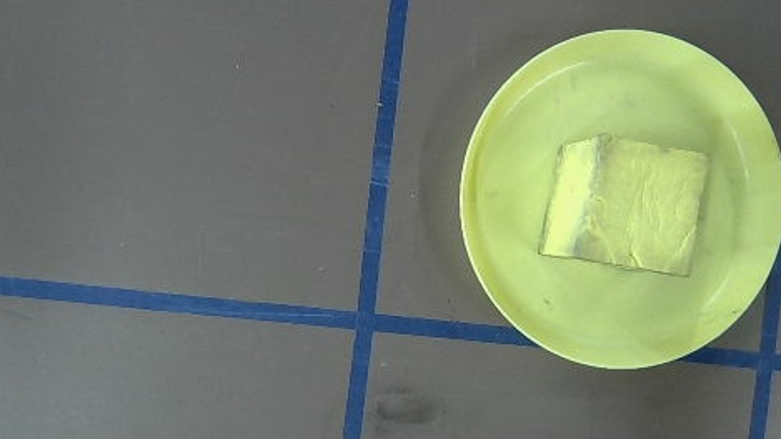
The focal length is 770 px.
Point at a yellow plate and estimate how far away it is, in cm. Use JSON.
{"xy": [628, 83], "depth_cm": 43.2}
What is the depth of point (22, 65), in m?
0.403
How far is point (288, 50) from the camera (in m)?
0.416
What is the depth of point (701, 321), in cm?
43.4
